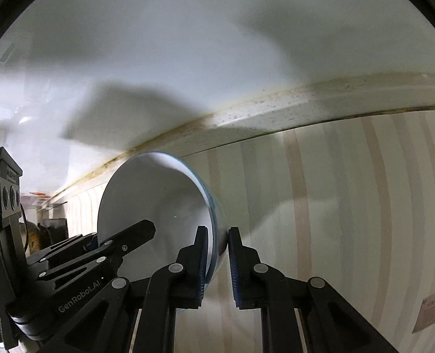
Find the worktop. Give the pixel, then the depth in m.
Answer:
(338, 220), 0.130 m

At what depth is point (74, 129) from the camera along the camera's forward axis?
0.152 meters

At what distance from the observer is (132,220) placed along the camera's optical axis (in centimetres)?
16.0

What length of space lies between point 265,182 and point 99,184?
31.3 centimetres

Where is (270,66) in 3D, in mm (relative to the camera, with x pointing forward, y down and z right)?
(111, -79, 37)

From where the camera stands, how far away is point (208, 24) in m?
0.075

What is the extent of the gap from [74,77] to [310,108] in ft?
0.615

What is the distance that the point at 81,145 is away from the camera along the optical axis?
191mm

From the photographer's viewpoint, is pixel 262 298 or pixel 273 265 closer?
pixel 262 298

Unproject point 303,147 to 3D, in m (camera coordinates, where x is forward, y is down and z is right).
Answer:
(0.153, -0.026, 0.077)

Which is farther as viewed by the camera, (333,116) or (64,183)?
(64,183)

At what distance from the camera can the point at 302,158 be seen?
153 millimetres

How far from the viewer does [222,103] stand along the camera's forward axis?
15.3 cm

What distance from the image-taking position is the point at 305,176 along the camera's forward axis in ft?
0.489

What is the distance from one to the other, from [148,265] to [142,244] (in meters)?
0.020

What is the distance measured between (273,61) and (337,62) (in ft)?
0.170

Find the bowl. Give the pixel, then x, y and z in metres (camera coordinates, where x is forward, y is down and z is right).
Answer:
[158,208], at (0.169, 0.031, -0.057)

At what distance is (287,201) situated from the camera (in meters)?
0.154

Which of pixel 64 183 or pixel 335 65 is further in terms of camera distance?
pixel 64 183
